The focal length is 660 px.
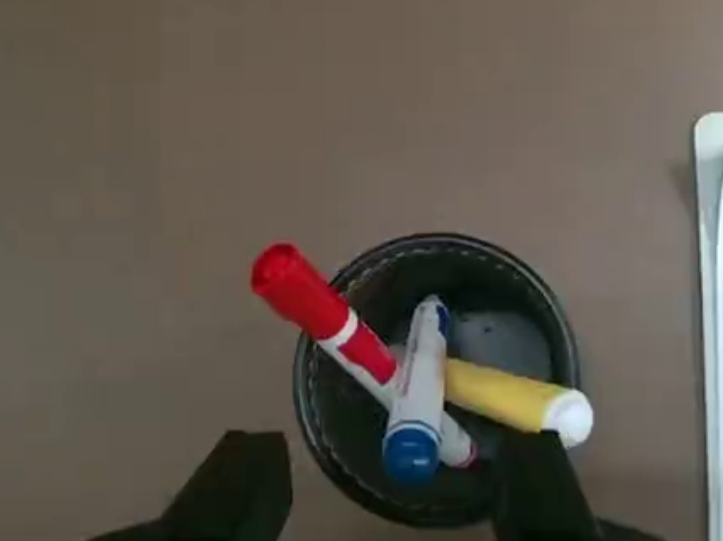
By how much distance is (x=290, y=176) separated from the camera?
1.089ft

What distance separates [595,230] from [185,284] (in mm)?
200

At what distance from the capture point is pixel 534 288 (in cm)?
20.3

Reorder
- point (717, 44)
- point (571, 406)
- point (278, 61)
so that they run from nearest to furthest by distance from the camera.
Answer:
1. point (571, 406)
2. point (717, 44)
3. point (278, 61)

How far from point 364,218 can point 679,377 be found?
16.0 centimetres

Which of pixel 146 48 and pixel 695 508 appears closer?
pixel 695 508

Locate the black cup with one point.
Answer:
[480,283]

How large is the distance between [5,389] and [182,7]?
0.722 feet

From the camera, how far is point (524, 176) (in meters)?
0.301

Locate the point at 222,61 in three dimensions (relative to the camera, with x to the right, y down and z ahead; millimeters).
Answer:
(-73, -111, 353)

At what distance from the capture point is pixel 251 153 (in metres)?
0.340

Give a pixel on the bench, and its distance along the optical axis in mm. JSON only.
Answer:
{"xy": [146, 43], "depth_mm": 368}

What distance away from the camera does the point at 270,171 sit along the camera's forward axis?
1.100 ft

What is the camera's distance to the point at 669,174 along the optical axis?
283 mm

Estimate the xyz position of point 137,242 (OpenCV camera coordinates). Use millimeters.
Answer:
(-113, -15, 348)

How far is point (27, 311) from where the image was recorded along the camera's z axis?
1.172ft

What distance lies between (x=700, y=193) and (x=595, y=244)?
5.2 cm

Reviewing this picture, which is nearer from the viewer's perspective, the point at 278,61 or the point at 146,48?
the point at 278,61

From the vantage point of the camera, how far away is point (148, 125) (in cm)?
35.8
